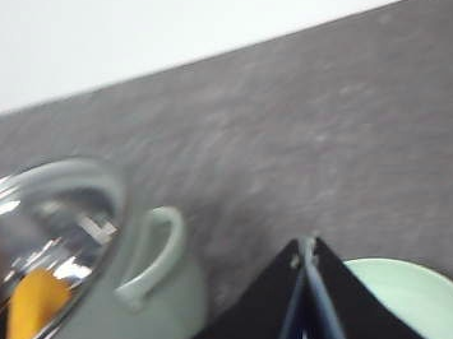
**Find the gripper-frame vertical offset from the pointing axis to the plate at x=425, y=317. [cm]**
Shift 18.1 centimeters down.

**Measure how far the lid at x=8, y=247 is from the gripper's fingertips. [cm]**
It measures 43.8 centimeters.

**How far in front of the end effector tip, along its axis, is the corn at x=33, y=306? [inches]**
10.0 inches in the pointing direction.

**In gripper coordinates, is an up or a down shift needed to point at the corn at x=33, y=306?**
Shift down.

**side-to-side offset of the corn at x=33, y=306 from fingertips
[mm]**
About 208 millimeters to the left, I think.

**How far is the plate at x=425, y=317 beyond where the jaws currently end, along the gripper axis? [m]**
Close to 0.206 meters.

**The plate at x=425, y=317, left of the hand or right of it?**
From what I can see, right.

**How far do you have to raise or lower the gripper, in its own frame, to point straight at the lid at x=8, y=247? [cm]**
Move 18.7 centimeters down.

